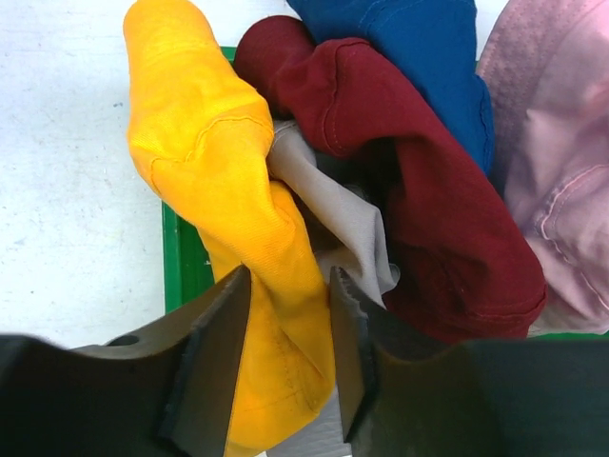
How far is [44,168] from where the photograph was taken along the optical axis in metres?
0.28

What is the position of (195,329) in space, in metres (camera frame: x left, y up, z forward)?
(0.024, -0.021, 0.083)

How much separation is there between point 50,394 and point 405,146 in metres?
0.13

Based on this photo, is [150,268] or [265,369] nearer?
[265,369]

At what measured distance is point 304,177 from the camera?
15.7 cm

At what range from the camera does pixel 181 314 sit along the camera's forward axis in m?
0.09

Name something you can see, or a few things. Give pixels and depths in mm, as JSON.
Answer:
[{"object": "grey hat", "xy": [333, 204], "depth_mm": 150}, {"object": "yellow hat", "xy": [210, 143], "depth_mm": 136}]

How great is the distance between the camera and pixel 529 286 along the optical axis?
0.509 ft

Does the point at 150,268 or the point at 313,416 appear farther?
the point at 150,268

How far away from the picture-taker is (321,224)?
16.6 centimetres

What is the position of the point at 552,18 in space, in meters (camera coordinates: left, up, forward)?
(-0.152, 0.132, 0.226)

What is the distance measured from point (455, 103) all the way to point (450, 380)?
0.450 ft

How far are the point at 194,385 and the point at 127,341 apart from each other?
16 millimetres

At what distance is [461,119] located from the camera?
0.15 meters

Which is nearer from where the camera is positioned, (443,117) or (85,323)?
(443,117)

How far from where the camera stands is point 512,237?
0.14 m

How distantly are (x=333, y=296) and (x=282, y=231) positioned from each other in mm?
28

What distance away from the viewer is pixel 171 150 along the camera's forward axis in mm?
141
